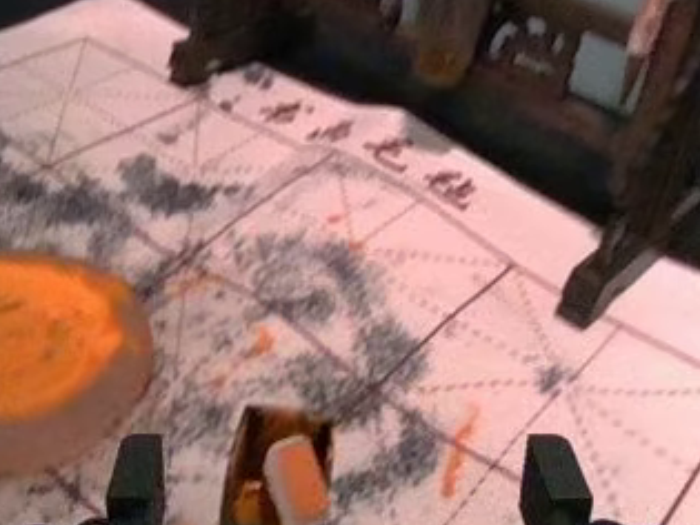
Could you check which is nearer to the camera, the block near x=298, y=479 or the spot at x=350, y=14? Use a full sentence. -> Depth-wise, of the block near x=298, y=479 and the spot at x=350, y=14, the nearer is the block near x=298, y=479.
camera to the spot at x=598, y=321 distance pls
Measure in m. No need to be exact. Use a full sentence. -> The spot at x=598, y=321 has a depth from the camera of 0.36 metres.
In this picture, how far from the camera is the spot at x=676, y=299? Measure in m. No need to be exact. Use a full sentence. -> In this image, the depth of the spot at x=676, y=299 is roughly 0.37 metres.
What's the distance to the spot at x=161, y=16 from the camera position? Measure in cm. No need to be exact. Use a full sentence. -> The range from the camera to the spot at x=161, y=16 is 54 centimetres.
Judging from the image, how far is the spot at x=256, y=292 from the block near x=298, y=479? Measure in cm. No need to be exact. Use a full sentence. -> The spot at x=256, y=292 and the block near x=298, y=479 sit about 15 centimetres from each other.
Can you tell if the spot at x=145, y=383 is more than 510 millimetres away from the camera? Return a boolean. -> false
